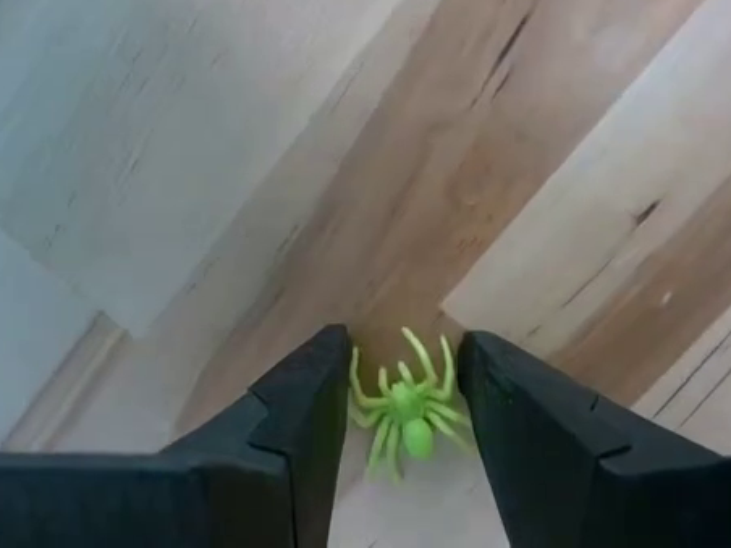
Operator: Estimate the sideways and vertical offset of the green spider from the gripper's line of sight. Use cm. Tell me briefly.
Robot: Slide 0.2cm left and 0.5cm down.
